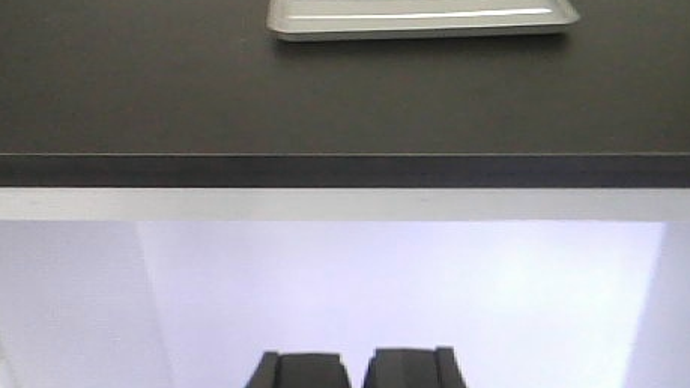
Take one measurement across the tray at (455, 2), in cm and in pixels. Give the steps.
Real size: about 24.4 cm
Opposite edges: (267, 6), (568, 0)
Apparent size = sqrt((568 - 267)^2 + (6 - 0)^2) = 301 px
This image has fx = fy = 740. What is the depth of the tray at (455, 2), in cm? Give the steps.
Distance from the camera = focal length * real size / apparent size = 740 * 24.4 / 301 = 60.0 cm
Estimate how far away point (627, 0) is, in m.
0.631
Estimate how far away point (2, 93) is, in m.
0.498
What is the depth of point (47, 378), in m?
0.683
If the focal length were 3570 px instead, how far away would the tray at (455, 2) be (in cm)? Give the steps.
Distance from the camera = focal length * real size / apparent size = 3570 * 24.4 / 301 = 289.4 cm
